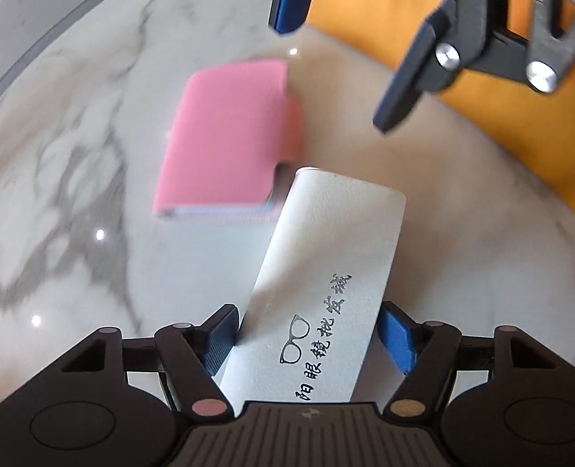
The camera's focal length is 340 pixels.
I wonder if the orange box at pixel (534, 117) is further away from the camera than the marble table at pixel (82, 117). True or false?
False.
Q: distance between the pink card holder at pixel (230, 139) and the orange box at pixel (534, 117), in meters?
About 0.174 m.
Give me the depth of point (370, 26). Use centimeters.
About 18.7 cm.
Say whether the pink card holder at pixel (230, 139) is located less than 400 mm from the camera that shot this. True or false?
True.
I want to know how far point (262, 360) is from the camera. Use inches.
About 4.8 in.
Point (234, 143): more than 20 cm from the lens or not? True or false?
False.
